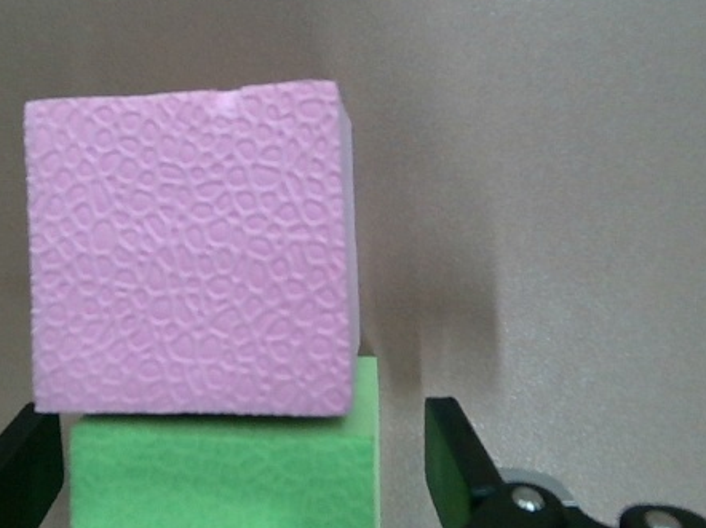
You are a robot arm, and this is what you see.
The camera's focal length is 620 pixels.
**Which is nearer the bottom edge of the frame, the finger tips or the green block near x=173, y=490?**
The green block near x=173, y=490 is nearer the bottom of the frame than the finger tips.

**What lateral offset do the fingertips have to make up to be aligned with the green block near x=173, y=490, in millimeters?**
Estimate: 11mm to the left.

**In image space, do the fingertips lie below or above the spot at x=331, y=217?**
In the frame, the fingertips are below the spot at x=331, y=217.

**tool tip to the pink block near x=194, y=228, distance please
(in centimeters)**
Roughly 7.3cm.

